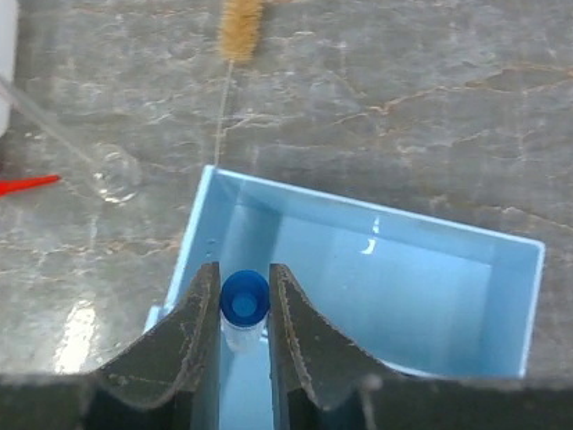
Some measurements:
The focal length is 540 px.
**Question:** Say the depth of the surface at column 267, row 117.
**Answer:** 35.6 centimeters

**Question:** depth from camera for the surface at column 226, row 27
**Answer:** 35.3 centimeters

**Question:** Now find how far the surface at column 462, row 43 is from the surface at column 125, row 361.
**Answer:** 34.0 centimeters

